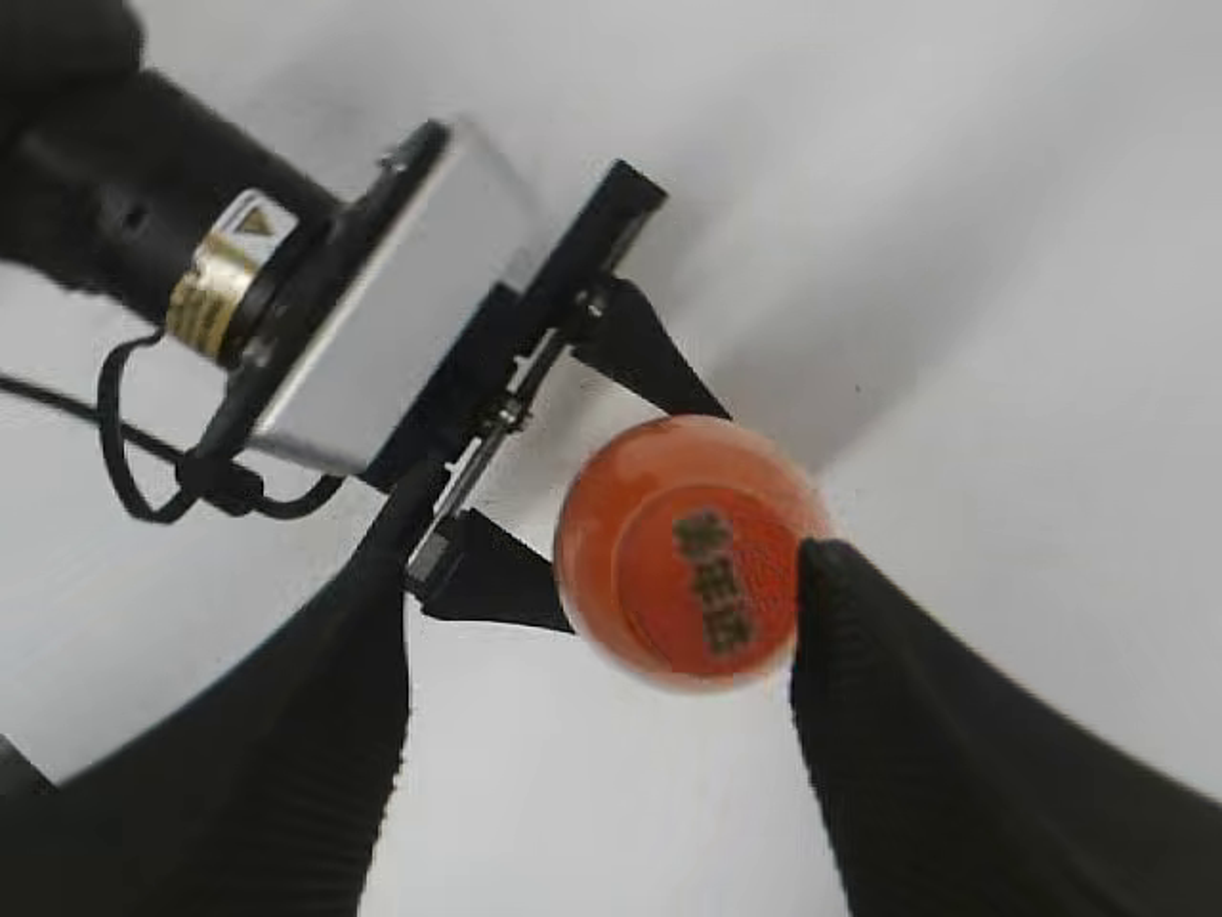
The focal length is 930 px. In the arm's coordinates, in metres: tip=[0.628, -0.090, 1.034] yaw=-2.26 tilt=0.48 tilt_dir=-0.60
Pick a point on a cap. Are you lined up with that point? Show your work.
Cap: at (703, 554)
Where the gripper would land: (611, 590)
Error right in the image ≈ 0.015 m
Error up in the image ≈ 0.006 m
Image right, in the arm's axes = (cos(yaw), sin(yaw)) = (cos(-2.26), sin(-2.26)) = (-0.636, -0.772)
Image up, in the arm's axes = (-sin(yaw), cos(yaw)) = (0.772, -0.636)
Move = error right · image right + error up · image up = 0.015 · (-0.636, -0.772) + 0.006 · (0.772, -0.636) = (-0.005, -0.015) m
New position = tip + move = (0.628, -0.090) + (-0.005, -0.015) = (0.623, -0.105) m
Length of the move = √((-0.005)² + (-0.015)²) = 0.016 m
Lined up (within 0.02 m)? 0.016 < 0.02, so yes
